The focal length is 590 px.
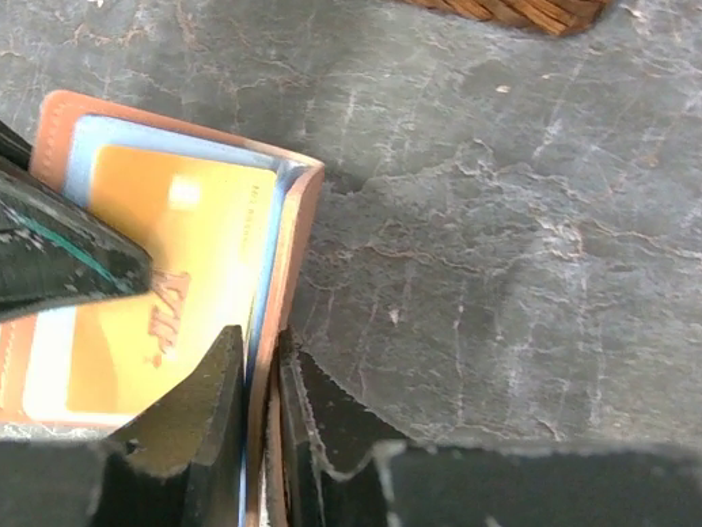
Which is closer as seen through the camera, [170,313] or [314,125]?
[170,313]

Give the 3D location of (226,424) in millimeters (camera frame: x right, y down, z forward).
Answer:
(-19, 25, 88)

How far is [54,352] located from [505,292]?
13.8 cm

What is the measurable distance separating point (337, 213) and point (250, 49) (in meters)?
0.073

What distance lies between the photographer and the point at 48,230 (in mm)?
141

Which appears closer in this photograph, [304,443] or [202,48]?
[304,443]

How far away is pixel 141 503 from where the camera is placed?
4.2cm

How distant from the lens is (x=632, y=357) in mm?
166

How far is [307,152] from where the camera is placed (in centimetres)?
20.3

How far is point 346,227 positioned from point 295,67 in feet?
0.203

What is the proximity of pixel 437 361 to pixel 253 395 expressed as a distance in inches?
3.02

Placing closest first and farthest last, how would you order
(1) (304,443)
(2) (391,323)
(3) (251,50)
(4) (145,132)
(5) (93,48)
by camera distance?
(1) (304,443) < (4) (145,132) < (2) (391,323) < (3) (251,50) < (5) (93,48)

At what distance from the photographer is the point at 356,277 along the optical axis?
193mm

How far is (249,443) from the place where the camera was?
0.390 feet

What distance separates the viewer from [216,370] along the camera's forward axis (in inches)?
4.23

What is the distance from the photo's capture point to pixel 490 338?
178mm

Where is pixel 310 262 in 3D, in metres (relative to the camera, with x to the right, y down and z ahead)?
(-0.014, 0.000, 0.199)

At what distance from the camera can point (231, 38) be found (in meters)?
0.218

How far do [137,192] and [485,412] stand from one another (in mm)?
120

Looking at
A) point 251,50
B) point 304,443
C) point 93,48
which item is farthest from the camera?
point 93,48

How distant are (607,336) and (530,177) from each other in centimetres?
4.9

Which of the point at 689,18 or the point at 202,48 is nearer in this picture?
the point at 689,18

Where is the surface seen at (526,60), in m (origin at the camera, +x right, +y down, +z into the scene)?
(0.051, -0.060, 0.182)
